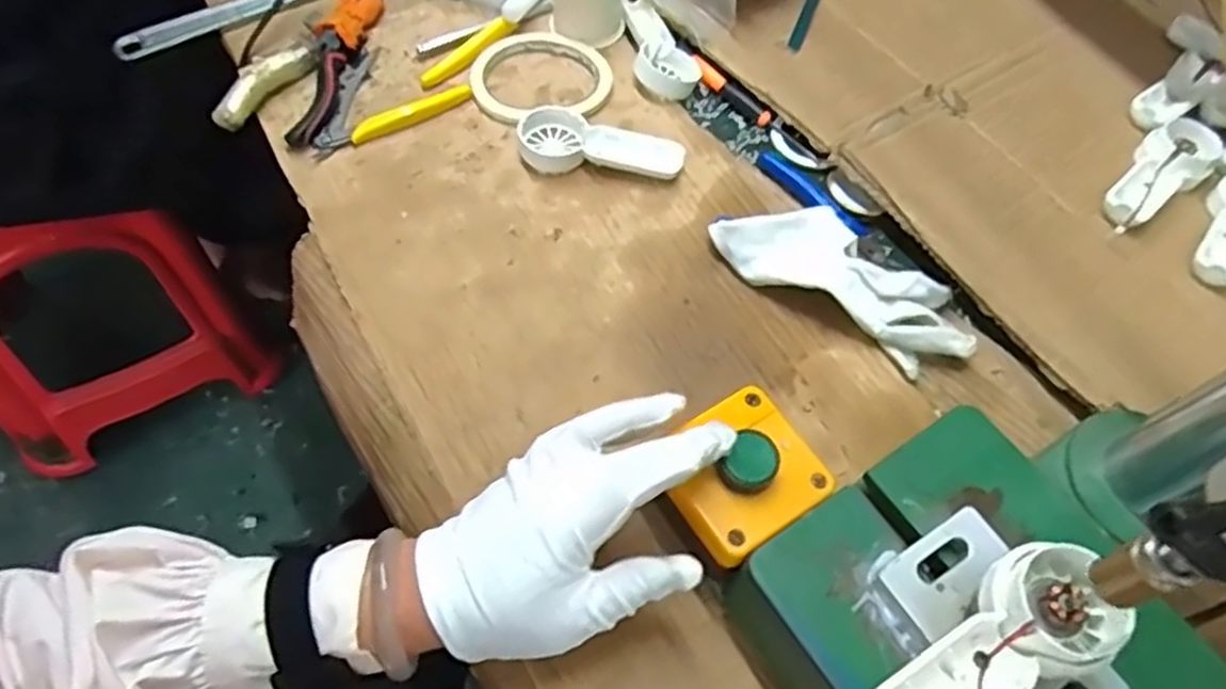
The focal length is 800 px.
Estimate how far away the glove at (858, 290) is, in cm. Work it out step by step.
Edges: (739, 218), (971, 356)
True size: about 16.8 cm
Size in pixels = sqrt((971 - 739)^2 + (356 - 218)^2) = 270 px
Depth = focal length * true size / size in pixels = 800 * 16.8 / 270 = 49.8 cm
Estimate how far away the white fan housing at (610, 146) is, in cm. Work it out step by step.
Edges: (516, 139), (684, 148)
True size: about 11.6 cm
Size in pixels = sqrt((684 - 516)^2 + (148 - 139)^2) = 168 px
Depth = focal length * true size / size in pixels = 800 * 11.6 / 168 = 55.2 cm
